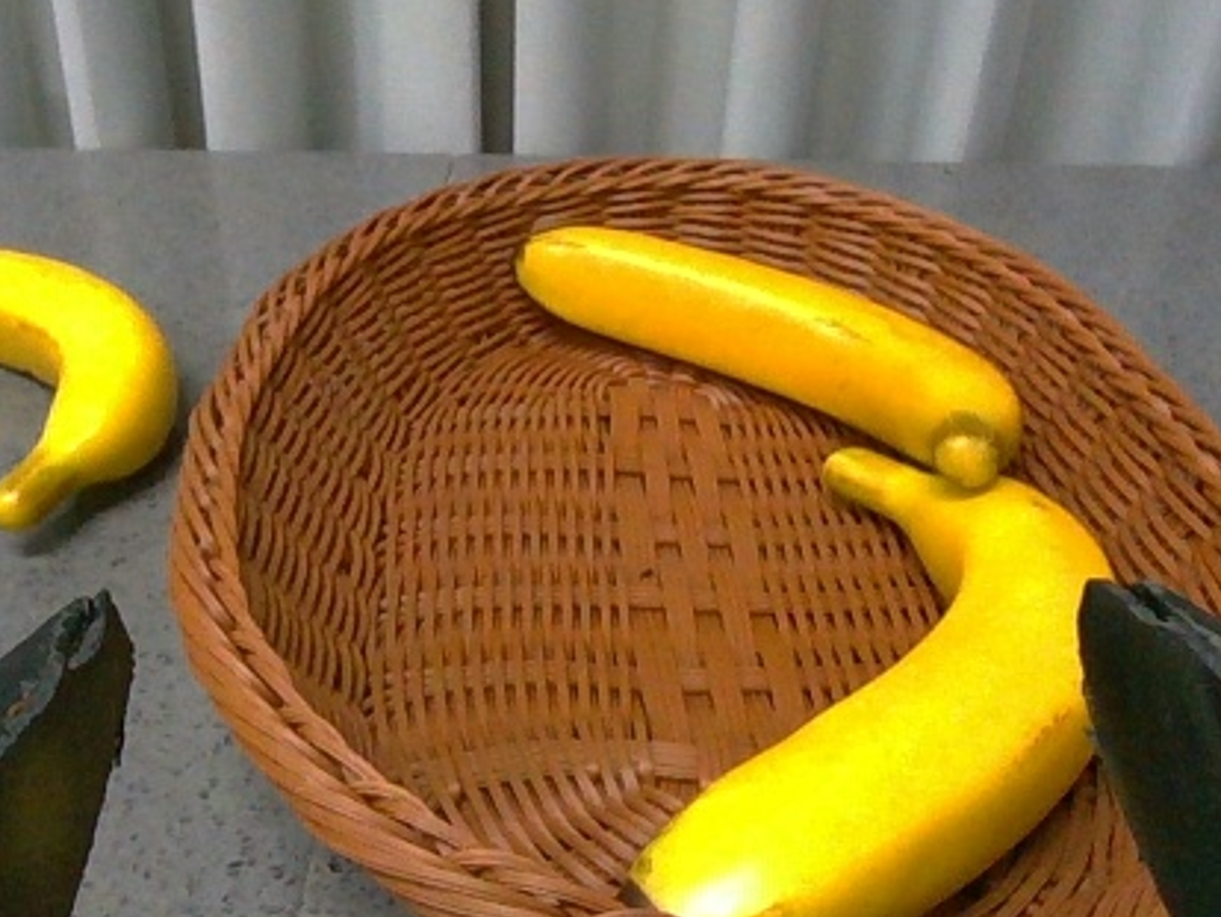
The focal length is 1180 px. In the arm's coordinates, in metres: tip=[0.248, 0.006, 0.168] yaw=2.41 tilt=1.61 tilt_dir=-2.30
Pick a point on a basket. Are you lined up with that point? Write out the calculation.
Basket: at (514, 570)
Spot straight below the gripper: below the image
Offset right in the image ≈ 0.001 m
Offset up in the image ≈ 0.183 m
Image right, in the arm's axes = (cos(yaw), sin(yaw)) = (cos(2.41), sin(2.41)) = (-0.744, 0.668)
Image up, in the arm's axes = (-sin(yaw), cos(yaw)) = (-0.668, -0.744)
Move = offset right · image right + offset up · image up = 0.001 · (-0.744, 0.668) + 0.183 · (-0.668, -0.744) = (-0.123, -0.135) m
New position = tip + move = (0.248, 0.006) + (-0.123, -0.135) = (0.125, -0.129) m
Length of the move = √((-0.123)² + (-0.135)²) = 0.183 m
Lined up (within 0.02 m)? 0.183 ≥ 0.02, so no
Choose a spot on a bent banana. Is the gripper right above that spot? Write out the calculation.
Bent banana: at (809, 340)
Spot straight below the gripper: below the image
Offset right in the image ≈ 0.096 m
Offset up in the image ≈ 0.254 m
Image right, in the arm's axes = (cos(yaw), sin(yaw)) = (cos(2.41), sin(2.41)) = (-0.744, 0.668)
Image up, in the arm's axes = (-sin(yaw), cos(yaw)) = (-0.668, -0.744)
Move = offset right · image right + offset up · image up = 0.096 · (-0.744, 0.668) + 0.254 · (-0.668, -0.744) = (-0.241, -0.125) m
New position = tip + move = (0.248, 0.006) + (-0.241, -0.125) = (0.007, -0.119) m
Length of the move = √((-0.241)² + (-0.125)²) = 0.271 m
Lined up (within 0.02 m)? 0.271 ≥ 0.02, so no
